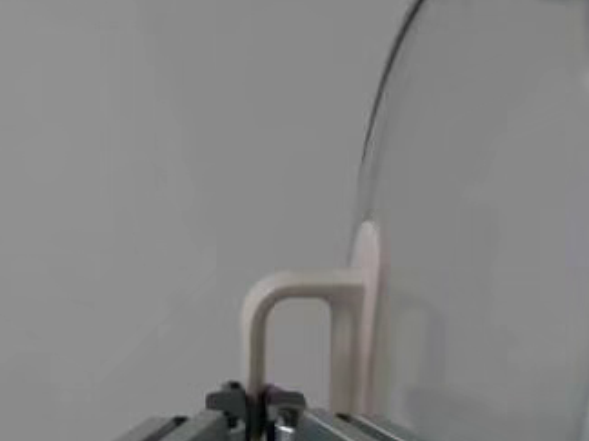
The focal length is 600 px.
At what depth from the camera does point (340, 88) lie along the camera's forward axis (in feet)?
1.918

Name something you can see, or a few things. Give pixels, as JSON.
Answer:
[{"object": "cover", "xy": [582, 284]}]

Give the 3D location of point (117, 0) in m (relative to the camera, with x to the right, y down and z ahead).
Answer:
(-0.170, -0.209, 0.565)

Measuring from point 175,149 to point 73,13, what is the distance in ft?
0.533

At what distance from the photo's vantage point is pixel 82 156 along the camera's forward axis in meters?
0.569

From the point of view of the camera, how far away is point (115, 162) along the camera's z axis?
571 millimetres

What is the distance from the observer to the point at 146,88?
571 mm

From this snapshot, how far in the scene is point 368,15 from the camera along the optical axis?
0.583 meters

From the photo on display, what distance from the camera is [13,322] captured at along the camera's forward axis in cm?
58.0

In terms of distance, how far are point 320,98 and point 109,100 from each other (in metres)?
0.203

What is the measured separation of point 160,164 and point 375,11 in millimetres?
247

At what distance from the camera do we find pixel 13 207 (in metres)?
0.565

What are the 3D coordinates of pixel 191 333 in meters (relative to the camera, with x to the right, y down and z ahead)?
(-0.105, 0.114, 0.589)

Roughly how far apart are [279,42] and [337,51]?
0.056 metres

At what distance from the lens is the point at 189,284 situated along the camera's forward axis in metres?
0.582
